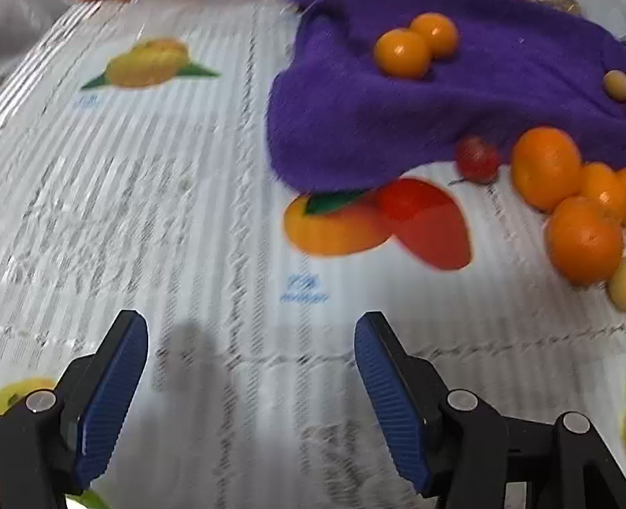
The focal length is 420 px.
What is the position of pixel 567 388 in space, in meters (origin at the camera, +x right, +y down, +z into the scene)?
(0.101, 0.054, 0.136)

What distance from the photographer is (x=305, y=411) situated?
0.410ft

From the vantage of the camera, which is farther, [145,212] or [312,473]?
[145,212]

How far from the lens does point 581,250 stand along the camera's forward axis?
0.489ft

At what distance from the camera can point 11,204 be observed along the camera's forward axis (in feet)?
0.513

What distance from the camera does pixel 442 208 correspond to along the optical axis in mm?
183

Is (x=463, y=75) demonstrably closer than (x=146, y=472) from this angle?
No

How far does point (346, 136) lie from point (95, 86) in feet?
0.531

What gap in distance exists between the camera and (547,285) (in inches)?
6.46

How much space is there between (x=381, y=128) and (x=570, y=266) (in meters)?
0.103

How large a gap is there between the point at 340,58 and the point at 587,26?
337 mm

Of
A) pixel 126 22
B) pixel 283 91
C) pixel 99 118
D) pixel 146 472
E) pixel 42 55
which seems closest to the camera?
pixel 146 472

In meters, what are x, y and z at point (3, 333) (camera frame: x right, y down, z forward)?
(-0.112, 0.033, 0.121)

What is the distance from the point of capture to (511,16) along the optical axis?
0.316 metres

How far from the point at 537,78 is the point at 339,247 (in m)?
0.237

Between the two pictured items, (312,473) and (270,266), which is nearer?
(312,473)

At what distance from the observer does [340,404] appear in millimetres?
128

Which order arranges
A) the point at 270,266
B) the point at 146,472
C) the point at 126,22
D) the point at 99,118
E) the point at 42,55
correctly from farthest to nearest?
the point at 126,22, the point at 42,55, the point at 99,118, the point at 270,266, the point at 146,472

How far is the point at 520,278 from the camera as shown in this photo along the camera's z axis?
0.541 feet

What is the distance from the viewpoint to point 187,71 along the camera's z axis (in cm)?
22.9

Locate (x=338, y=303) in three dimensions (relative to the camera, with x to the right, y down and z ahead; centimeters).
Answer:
(0.9, 1.8, 15.0)

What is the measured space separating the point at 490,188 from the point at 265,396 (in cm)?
14.6

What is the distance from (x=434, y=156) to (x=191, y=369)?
0.485 feet
